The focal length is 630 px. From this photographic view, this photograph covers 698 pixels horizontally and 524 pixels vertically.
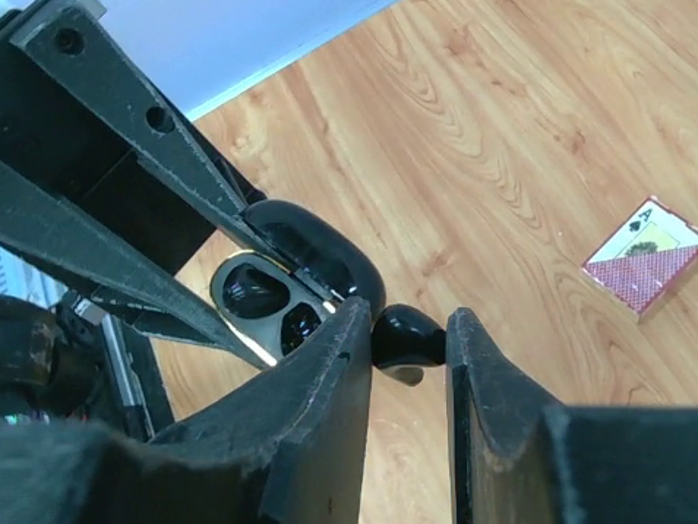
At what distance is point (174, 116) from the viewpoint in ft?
0.681

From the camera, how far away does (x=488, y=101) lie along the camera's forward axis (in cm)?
63.8

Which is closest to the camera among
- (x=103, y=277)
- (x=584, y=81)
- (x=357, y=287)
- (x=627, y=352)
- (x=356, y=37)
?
(x=357, y=287)

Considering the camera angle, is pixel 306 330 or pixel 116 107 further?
pixel 116 107

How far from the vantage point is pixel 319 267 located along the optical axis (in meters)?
0.178

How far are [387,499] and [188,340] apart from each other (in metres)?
0.342

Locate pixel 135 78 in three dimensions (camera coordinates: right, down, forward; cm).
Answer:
(-6.5, -5.7, 20.2)

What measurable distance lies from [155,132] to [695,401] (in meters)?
0.449

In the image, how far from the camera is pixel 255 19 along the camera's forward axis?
769 millimetres

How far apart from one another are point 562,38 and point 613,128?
0.127 meters

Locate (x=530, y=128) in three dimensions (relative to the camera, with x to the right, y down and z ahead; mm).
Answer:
(182, -135, 609)

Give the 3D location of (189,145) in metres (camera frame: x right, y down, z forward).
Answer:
(-0.050, -0.037, 0.206)

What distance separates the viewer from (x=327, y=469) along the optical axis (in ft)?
0.281

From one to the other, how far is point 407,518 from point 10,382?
33.4cm

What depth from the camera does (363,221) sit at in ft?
2.075

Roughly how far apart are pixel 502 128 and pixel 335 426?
22.56 inches

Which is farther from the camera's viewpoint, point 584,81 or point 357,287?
point 584,81

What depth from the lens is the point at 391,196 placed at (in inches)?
24.90

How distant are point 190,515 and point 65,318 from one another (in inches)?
26.65

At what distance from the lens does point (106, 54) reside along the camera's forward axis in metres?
0.198

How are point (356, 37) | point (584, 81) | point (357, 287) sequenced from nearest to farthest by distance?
point (357, 287), point (584, 81), point (356, 37)

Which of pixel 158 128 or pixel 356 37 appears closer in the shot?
pixel 158 128

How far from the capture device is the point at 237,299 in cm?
18.6
